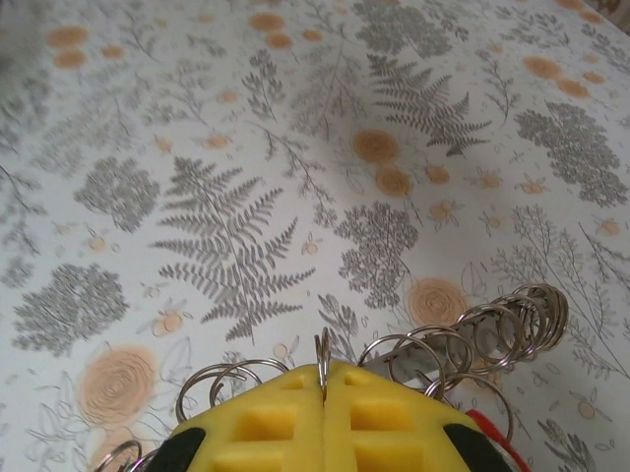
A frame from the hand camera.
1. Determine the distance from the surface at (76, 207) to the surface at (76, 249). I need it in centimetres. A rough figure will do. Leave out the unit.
4
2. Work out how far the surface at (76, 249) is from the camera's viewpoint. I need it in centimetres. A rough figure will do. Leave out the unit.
25
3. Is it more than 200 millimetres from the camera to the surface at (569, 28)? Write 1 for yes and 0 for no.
1
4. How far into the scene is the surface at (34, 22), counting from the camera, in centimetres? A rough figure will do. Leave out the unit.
39
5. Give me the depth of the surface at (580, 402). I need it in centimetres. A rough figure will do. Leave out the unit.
22
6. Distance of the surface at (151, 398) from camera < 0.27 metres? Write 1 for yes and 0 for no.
1
